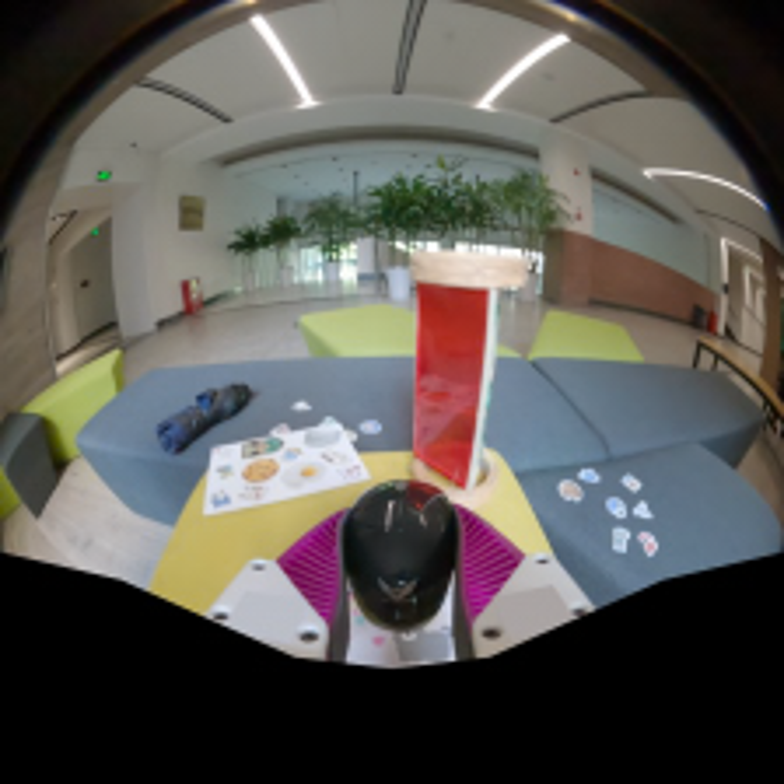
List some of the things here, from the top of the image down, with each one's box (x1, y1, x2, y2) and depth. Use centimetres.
- green potted plant: [304, 192, 360, 284]; 531.9 cm
- framed picture: [178, 196, 203, 231]; 384.5 cm
- green potted plant: [262, 214, 304, 287]; 534.8 cm
- green potted plant: [228, 220, 266, 290]; 533.0 cm
- red fire extinguisher: [182, 276, 203, 315]; 414.4 cm
- lime green ottoman: [298, 304, 416, 357]; 108.9 cm
- lime green ottoman: [528, 312, 644, 364]; 109.9 cm
- blue-gray ottoman: [77, 357, 609, 525]; 54.7 cm
- small sticker: [556, 480, 584, 504]; 38.0 cm
- small sticker: [606, 497, 626, 518]; 32.2 cm
- small sticker: [612, 528, 630, 553]; 28.0 cm

